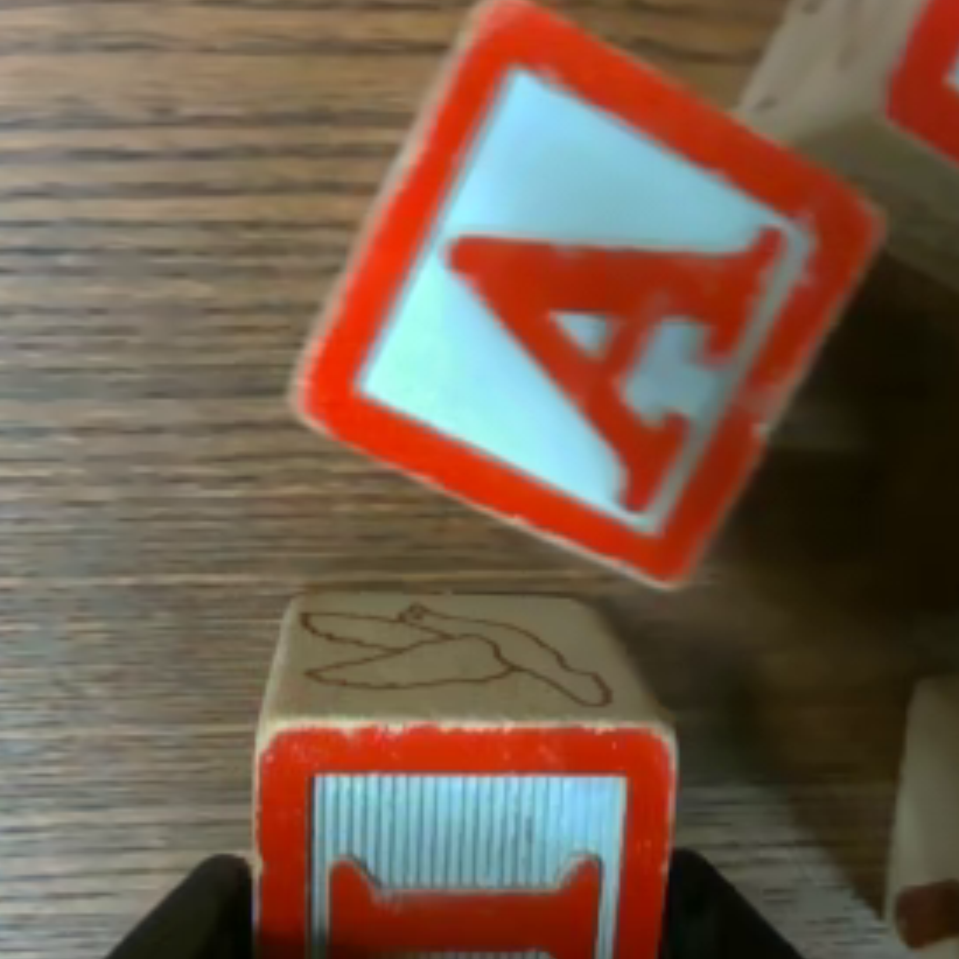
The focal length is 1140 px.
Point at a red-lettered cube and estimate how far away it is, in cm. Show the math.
Position in the image: (610, 260)
Endpoints: (482, 505), (693, 94)
Size in the image = sqrt((693 - 482)**2 + (505 - 94)**2) = 462 px
Real size ~ 2.9 cm
Distance = focal length * real size / size in the image = 1140 * 2.9 / 462 = 7.2 cm
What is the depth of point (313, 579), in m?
0.11
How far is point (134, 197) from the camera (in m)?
0.10
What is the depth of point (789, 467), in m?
0.11
